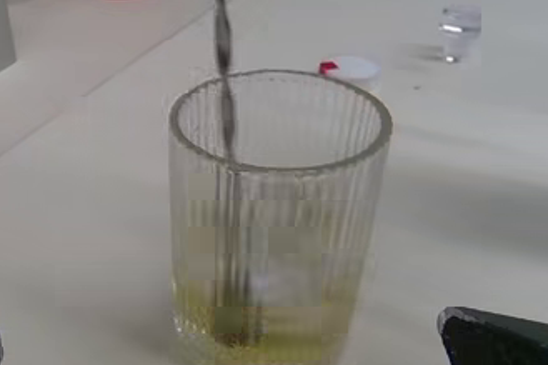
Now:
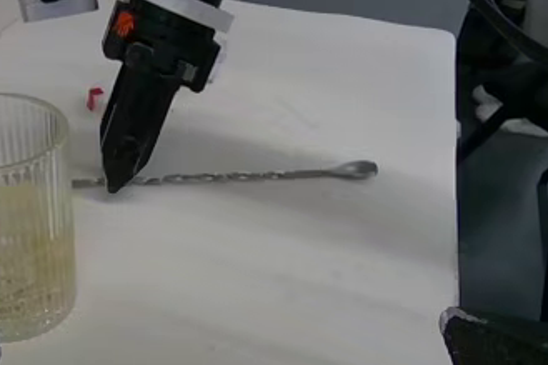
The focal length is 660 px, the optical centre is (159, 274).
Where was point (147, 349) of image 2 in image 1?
out of view
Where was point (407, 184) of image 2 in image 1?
out of view
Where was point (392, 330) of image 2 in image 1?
out of view
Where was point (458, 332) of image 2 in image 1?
on the gripper
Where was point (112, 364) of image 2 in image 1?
out of view
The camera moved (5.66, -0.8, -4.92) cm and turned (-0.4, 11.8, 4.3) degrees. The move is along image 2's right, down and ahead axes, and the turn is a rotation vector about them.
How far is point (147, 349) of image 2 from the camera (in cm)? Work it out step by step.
Match in image 1: out of view, so can't triangulate
Depth by eye: about 30.7 cm
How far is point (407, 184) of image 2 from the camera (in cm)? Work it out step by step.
Match in image 1: out of view, so can't triangulate
Depth by eye: about 42.2 cm
